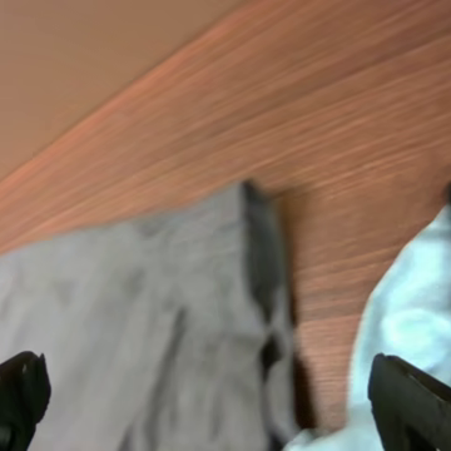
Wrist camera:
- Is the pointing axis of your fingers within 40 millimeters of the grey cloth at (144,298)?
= No
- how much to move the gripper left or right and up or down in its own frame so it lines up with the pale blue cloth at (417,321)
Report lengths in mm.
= right by 78 and down by 25
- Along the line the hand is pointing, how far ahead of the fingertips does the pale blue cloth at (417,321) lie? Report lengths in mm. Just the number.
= 52
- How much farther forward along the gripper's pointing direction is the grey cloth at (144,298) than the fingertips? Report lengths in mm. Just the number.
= 147
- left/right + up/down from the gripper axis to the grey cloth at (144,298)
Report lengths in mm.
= left by 43 and down by 82
